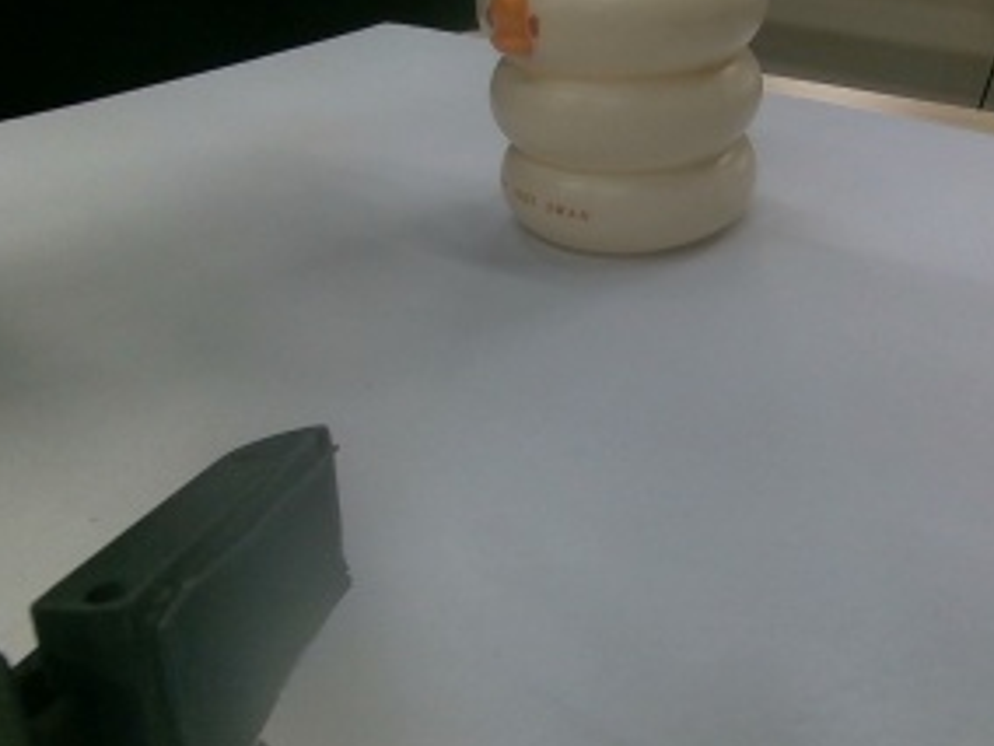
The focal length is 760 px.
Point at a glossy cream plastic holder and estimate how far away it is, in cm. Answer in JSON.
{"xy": [628, 71], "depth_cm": 24.5}
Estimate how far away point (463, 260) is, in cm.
29.3
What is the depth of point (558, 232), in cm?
28.3
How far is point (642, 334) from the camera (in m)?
0.248
